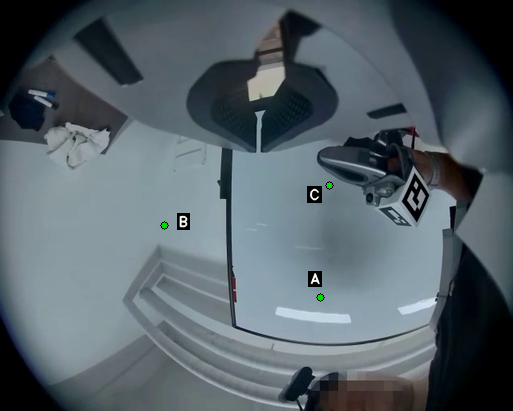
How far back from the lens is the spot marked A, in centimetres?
Roughly 31.2 centimetres

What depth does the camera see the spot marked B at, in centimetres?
Roughly 104.1 centimetres

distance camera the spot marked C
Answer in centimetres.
Roughly 30.6 centimetres

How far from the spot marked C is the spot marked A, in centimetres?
Roughly 35.2 centimetres

